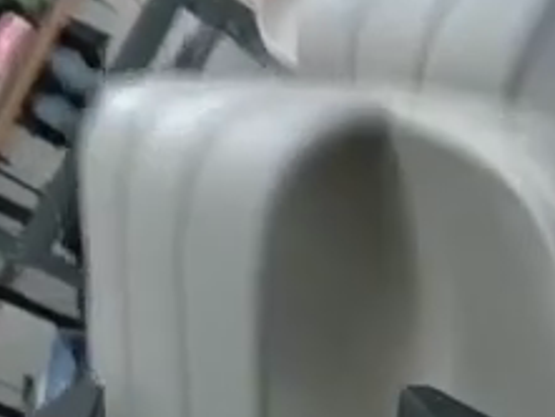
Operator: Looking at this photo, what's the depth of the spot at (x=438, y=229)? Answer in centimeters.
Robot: The spot at (x=438, y=229) has a depth from the camera of 13.5cm.
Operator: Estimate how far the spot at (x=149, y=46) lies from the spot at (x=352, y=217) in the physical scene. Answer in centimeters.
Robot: In the real scene, the spot at (x=352, y=217) and the spot at (x=149, y=46) are separated by 280.8cm, point to point.
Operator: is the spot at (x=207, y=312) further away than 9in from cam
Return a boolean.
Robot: False
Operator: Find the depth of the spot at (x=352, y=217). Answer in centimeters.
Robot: From the lens, the spot at (x=352, y=217) is about 14.3cm away.
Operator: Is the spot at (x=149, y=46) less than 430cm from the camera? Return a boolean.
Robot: True
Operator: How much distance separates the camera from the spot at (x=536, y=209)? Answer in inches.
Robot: The spot at (x=536, y=209) is at a depth of 4.4in.
